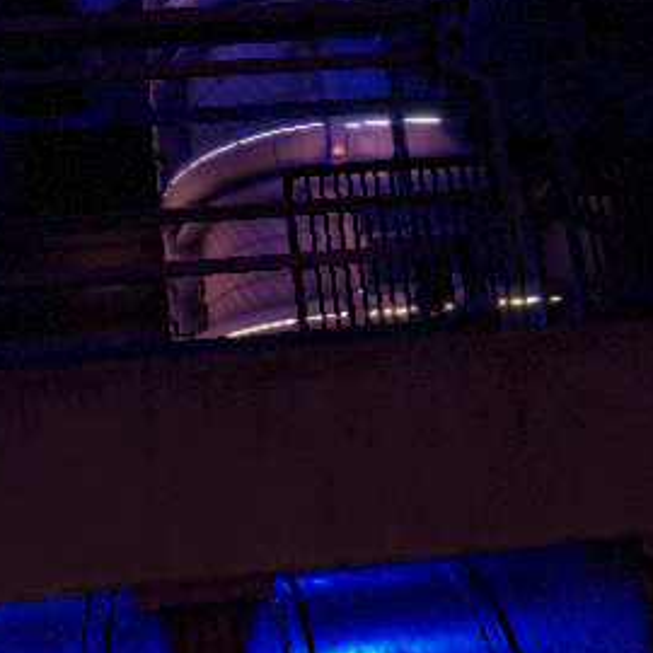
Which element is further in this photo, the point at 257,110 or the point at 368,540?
the point at 257,110

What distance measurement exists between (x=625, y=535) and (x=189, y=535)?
129 centimetres

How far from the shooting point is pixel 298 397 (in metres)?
2.30

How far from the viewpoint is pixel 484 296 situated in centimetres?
269

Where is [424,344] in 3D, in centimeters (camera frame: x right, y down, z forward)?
(29, 7, 242)

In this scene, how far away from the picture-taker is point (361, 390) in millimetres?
2340

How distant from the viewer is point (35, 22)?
2.64 meters

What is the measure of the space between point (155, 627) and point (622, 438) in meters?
1.71

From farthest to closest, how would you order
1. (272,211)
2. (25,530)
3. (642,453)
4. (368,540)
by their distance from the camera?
(272,211) → (642,453) → (368,540) → (25,530)

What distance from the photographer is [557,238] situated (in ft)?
63.1

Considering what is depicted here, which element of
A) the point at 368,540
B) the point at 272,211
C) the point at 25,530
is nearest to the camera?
the point at 25,530

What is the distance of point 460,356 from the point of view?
7.95ft

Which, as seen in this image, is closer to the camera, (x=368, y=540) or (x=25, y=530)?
(x=25, y=530)

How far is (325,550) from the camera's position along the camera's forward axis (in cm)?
219

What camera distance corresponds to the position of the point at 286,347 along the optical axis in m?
2.34

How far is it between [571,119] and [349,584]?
9.00 metres

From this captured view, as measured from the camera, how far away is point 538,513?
234 centimetres

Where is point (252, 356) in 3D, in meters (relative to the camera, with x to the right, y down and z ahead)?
(-0.23, 0.10, 2.31)

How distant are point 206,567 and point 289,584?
36.9 inches

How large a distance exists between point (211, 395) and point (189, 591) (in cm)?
57

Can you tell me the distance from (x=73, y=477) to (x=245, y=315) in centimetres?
1675

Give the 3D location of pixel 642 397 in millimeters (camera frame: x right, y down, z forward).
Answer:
(951, 237, 2493)

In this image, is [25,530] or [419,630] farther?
[419,630]
